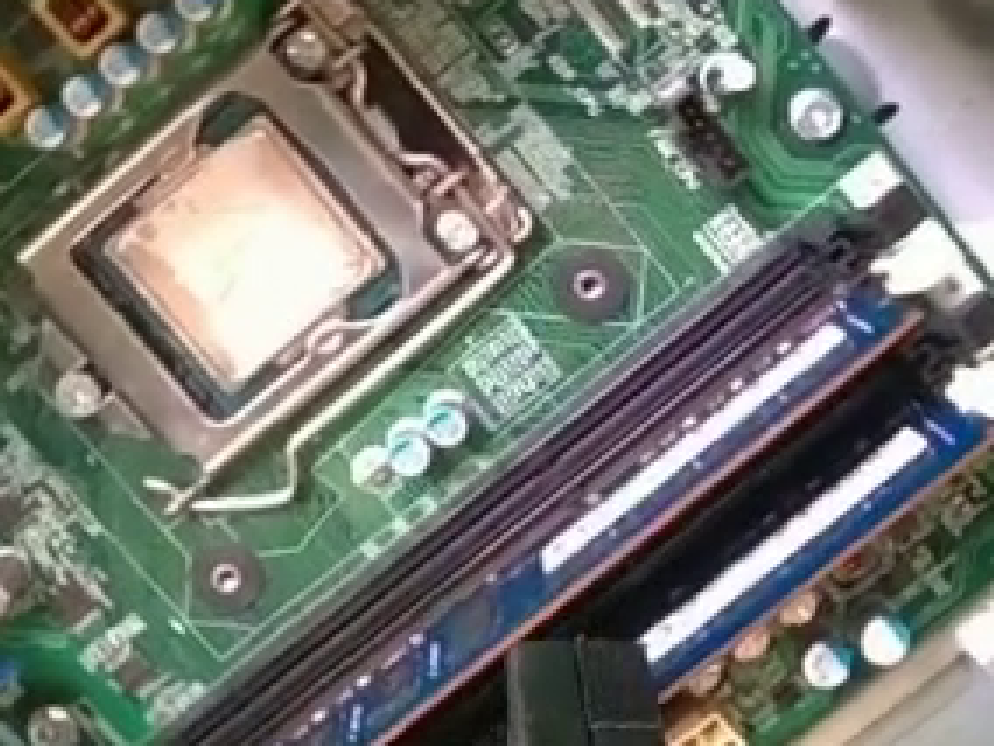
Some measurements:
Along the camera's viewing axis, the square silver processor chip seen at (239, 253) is 0.211 m out.
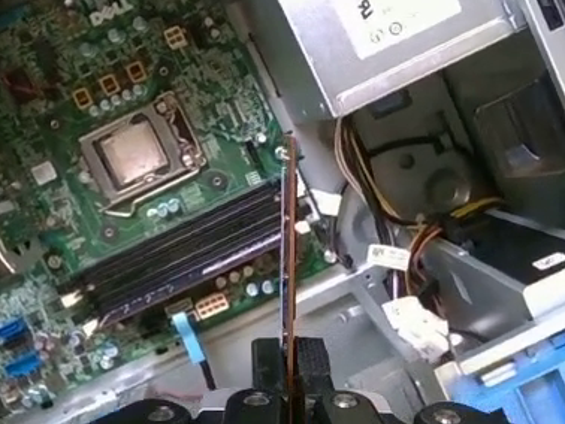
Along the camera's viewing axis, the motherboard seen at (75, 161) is 0.367 m out.
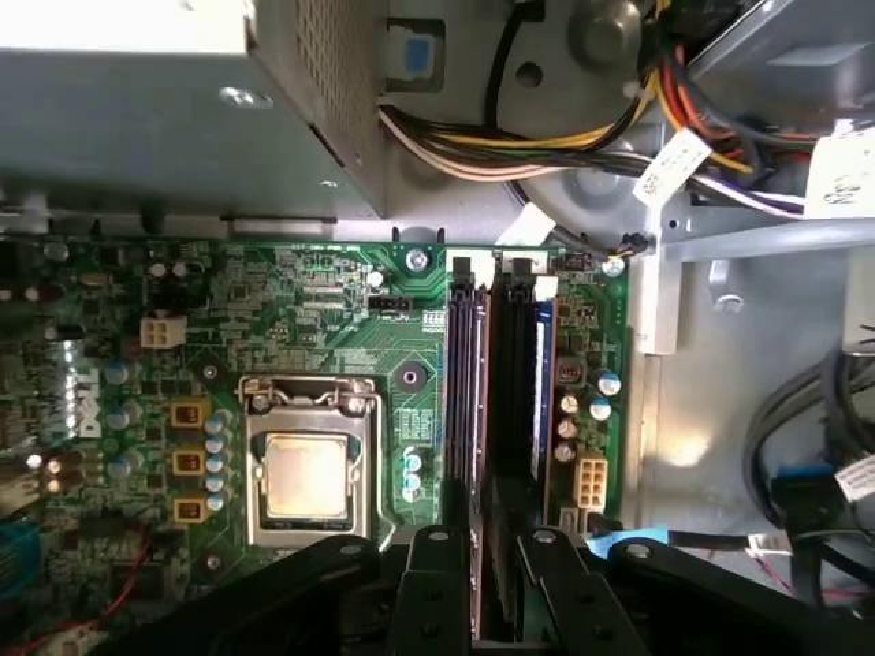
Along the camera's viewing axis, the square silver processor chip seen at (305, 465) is 0.201 m out.
